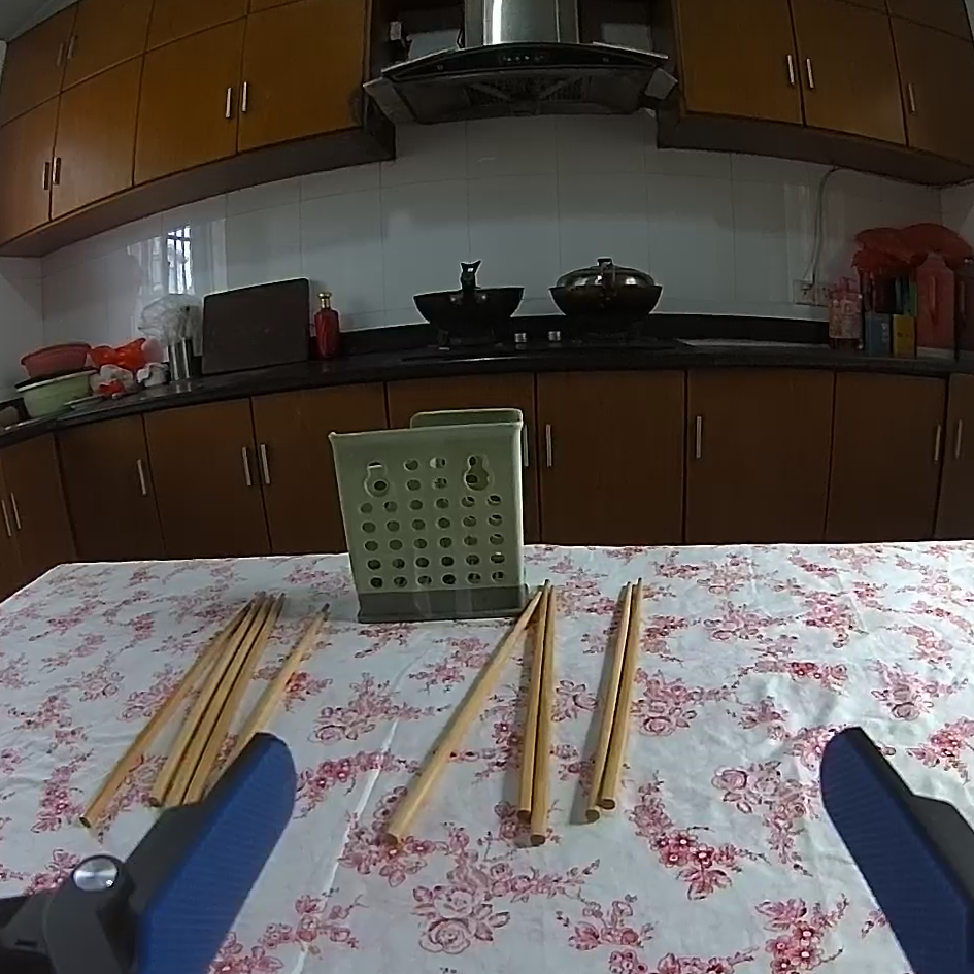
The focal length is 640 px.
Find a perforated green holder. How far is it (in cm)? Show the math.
Position in the image: (435, 493)
Endpoints: (343, 519), (522, 511)
Apparent size = √((522 - 343)² + (519 - 511)²) = 179 px
Real size ≈ 12.8 cm
Distance = focal length · real size / apparent size = 640 · 12.8 / 179 = 45.8 cm
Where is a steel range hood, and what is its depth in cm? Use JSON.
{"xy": [521, 60], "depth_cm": 130.9}
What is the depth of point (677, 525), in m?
1.660
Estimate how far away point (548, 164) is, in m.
1.802
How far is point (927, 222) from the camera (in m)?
1.850
